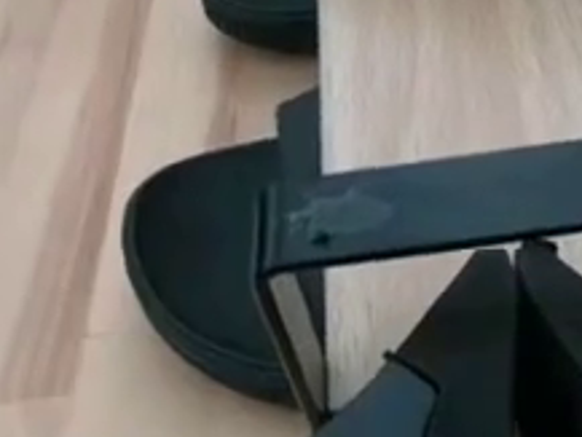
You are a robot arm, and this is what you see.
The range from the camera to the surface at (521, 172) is 0.102 metres.
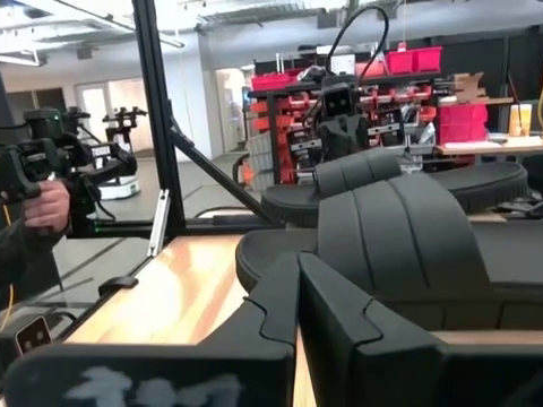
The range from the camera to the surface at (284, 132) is 2.410 metres.
